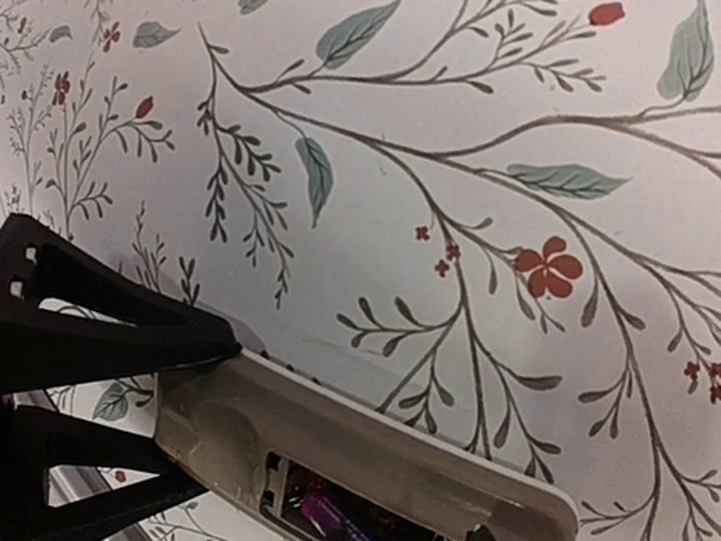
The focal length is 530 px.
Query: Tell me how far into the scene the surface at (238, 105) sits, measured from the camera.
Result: I'd estimate 168 mm.
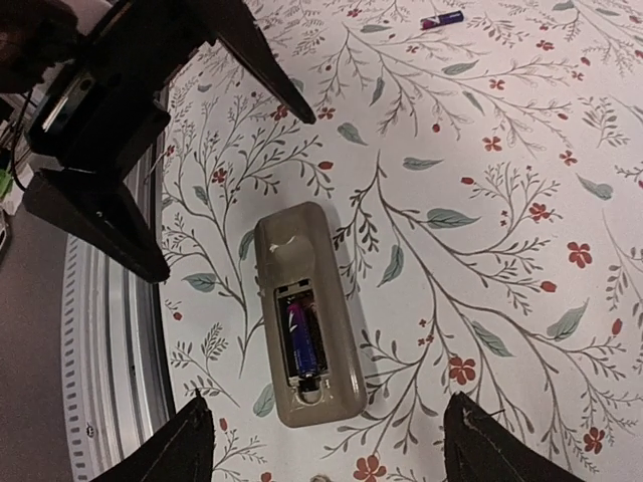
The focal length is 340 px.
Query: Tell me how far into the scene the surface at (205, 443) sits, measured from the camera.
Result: I'd estimate 85 mm.
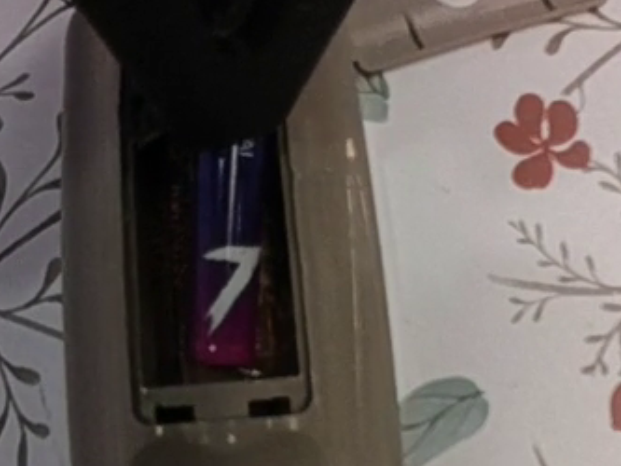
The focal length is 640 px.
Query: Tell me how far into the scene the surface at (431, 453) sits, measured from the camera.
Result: I'd estimate 98 mm.
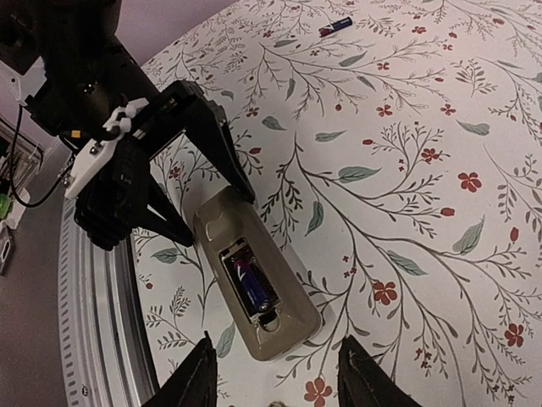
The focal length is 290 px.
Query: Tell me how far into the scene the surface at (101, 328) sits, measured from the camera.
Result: I'd estimate 237 mm.
